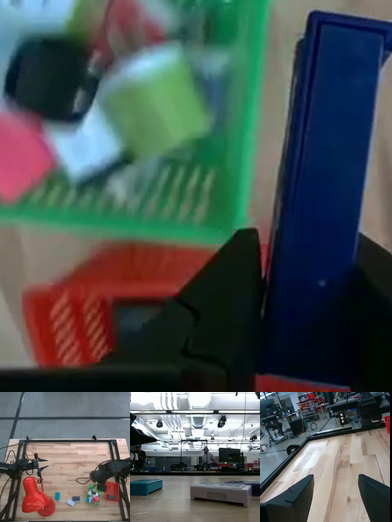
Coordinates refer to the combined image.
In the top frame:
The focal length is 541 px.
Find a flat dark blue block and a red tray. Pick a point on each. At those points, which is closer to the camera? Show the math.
Flat dark blue block: at (325, 155), depth ≈ 8.5 cm
Red tray: at (114, 306), depth ≈ 28.6 cm
Depths: 8.5 < 28.6
Closer: flat dark blue block
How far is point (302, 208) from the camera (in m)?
0.09
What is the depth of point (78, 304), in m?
0.27
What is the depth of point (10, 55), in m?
0.20
